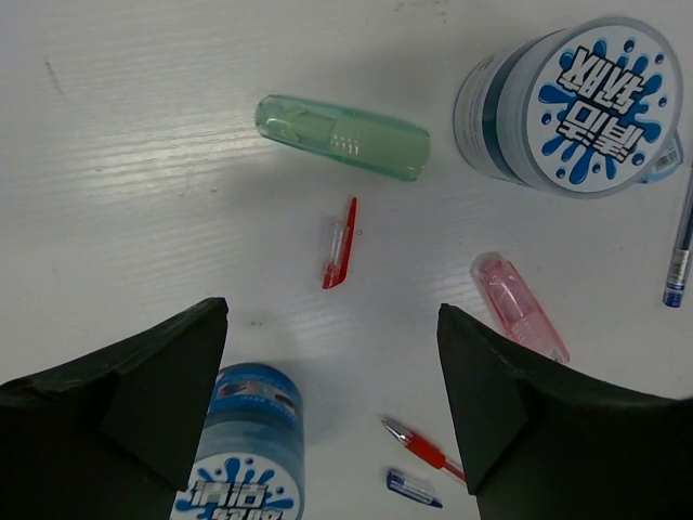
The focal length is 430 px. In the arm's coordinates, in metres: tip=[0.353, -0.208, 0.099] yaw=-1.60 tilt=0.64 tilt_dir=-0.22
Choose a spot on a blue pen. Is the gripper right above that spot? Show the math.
Blue pen: pixel (405, 484)
Spot straight below the gripper: (314, 255)
Offset right in the picture ≈ 0.058 m
Offset up in the picture ≈ -0.161 m
Picture right, in the arm's axes = (cos(yaw), sin(yaw)) = (cos(-1.60), sin(-1.60)) = (-0.029, -1.000)
Picture up, in the arm's axes = (-sin(yaw), cos(yaw)) = (1.000, -0.029)
Move = offset right × picture right + offset up × picture up = 0.058 × (-0.029, -1.000) + (-0.161) × (1.000, -0.029) = (-0.163, -0.053) m
Target = tip + move = (0.353, -0.208) + (-0.163, -0.053) = (0.190, -0.261) m
Distance to move = √((-0.163)² + (-0.053)²) = 0.171 m
Lined up (within 0.02 m)? 0.171 ≥ 0.02, so no
